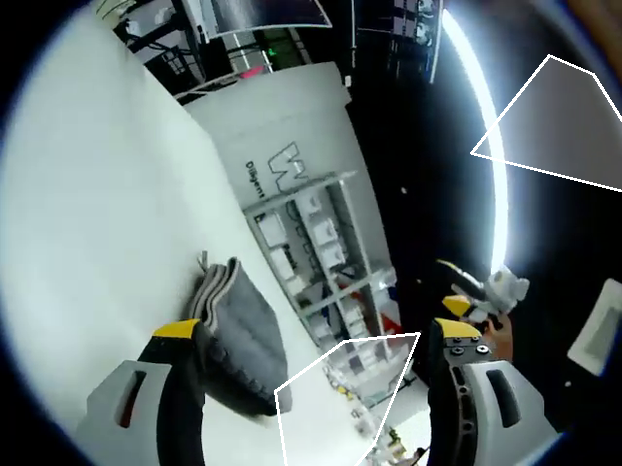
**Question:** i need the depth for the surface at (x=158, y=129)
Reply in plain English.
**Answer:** The depth is 0.8 ft.

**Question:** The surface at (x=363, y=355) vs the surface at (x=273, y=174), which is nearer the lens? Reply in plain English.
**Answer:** The surface at (x=273, y=174) is nearer the lens.

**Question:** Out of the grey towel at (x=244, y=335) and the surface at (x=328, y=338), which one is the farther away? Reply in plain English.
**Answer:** The surface at (x=328, y=338) is the farther one.

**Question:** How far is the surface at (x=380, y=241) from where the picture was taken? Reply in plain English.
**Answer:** About 11.8 ft from the camera.

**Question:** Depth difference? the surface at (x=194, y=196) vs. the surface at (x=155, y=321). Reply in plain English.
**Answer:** Close to 0.8 ft.

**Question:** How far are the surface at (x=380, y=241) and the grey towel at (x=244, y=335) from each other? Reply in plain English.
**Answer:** I'd say 11.9 ft.

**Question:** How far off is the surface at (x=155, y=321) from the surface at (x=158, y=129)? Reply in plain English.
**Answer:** Roughly 1.1 ft in a straight line.

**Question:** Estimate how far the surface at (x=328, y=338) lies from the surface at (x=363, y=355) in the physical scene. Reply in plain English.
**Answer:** My estimate is 3.3 ft.

